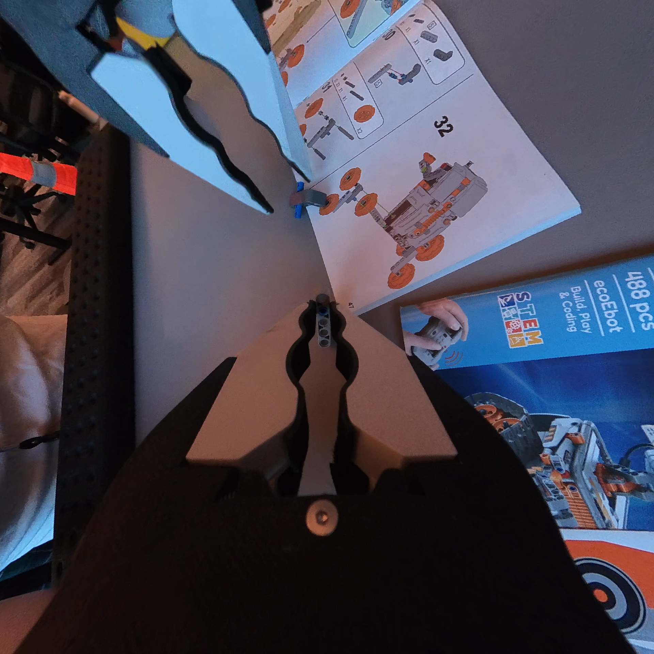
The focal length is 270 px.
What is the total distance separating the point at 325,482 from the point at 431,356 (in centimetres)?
9.4

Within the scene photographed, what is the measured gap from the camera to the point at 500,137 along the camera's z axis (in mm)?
145

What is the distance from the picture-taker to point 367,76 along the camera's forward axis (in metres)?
0.187

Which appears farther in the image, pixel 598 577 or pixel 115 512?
pixel 598 577

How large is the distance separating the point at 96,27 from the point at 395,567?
0.209 metres

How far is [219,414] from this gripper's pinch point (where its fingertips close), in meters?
0.091

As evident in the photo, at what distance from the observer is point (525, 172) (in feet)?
0.448

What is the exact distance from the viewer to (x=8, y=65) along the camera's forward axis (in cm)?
172.1

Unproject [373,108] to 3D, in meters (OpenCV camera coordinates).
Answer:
(0.031, -0.145, 0.182)

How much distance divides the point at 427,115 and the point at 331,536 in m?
0.211

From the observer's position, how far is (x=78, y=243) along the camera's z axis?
12.99 inches

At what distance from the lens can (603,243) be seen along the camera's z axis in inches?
4.65

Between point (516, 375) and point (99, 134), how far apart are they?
52.6cm

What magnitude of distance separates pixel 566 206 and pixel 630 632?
163 millimetres

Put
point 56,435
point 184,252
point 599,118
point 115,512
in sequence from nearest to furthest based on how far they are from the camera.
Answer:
1. point 115,512
2. point 599,118
3. point 184,252
4. point 56,435

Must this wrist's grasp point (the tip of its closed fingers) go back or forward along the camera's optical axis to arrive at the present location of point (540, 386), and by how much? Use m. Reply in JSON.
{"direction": "back", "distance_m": 0.037}

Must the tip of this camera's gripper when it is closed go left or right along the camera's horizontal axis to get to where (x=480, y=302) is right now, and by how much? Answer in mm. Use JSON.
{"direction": "right", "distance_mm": 75}

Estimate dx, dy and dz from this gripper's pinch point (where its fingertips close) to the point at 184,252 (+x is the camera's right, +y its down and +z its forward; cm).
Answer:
(-13.5, -5.8, 10.9)

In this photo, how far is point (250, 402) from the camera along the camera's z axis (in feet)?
0.257

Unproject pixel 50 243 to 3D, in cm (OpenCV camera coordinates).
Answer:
(-214.7, -64.9, 213.1)

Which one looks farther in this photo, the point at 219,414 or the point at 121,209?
the point at 121,209

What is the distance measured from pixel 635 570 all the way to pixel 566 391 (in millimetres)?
62

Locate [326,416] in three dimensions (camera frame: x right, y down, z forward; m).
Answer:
(0.000, 0.053, 0.164)

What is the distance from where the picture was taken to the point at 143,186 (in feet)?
1.067

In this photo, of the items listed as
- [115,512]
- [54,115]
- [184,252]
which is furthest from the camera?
[54,115]

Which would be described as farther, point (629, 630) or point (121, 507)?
point (629, 630)

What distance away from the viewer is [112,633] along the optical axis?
38 millimetres
